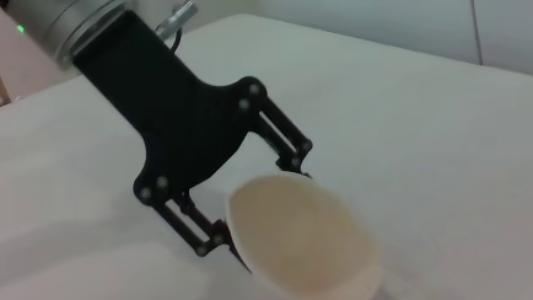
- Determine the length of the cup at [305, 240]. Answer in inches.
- Best guess, 3.3 in.
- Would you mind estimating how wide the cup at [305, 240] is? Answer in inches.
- I'd estimate 2.3 in.
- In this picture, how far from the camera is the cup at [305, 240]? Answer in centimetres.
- Roughly 37.3 cm.
